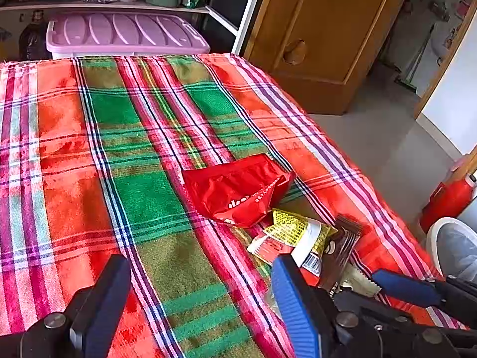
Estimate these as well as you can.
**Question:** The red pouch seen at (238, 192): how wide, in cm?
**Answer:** approximately 7.8 centimeters

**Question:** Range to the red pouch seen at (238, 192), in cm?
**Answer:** approximately 23.9 centimeters

